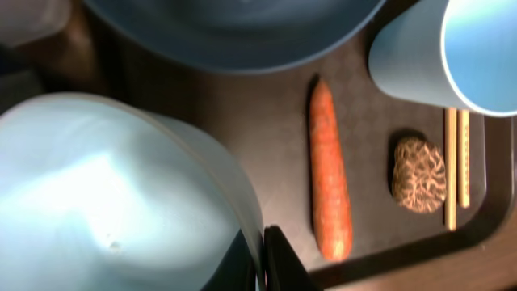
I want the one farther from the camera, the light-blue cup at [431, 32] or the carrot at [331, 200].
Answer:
The carrot
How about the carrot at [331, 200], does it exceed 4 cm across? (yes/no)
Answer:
No
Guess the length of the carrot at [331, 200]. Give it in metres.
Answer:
0.132 m
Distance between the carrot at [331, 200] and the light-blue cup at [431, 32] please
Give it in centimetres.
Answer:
11.5 cm
